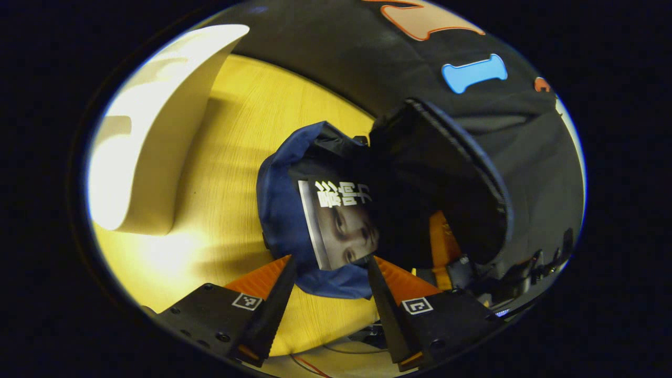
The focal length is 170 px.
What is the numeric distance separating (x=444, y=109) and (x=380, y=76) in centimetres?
17.6

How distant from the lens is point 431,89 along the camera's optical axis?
0.875 feet

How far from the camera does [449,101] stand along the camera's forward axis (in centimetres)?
27.1

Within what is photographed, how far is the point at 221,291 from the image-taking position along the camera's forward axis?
0.064 metres

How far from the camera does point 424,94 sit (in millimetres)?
288

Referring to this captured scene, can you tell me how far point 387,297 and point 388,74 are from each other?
16.68 inches

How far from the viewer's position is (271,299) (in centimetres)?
7.3

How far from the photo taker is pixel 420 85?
27.1 cm

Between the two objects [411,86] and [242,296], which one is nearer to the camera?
[242,296]

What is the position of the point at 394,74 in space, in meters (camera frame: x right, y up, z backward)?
(0.129, 0.291, -0.269)

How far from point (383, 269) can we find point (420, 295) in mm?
45

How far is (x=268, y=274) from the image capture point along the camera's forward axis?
105 mm

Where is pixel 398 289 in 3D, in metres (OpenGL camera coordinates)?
(0.041, -0.074, -0.087)

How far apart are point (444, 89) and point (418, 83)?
0.213 ft

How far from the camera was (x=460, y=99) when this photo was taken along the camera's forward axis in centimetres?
25.4
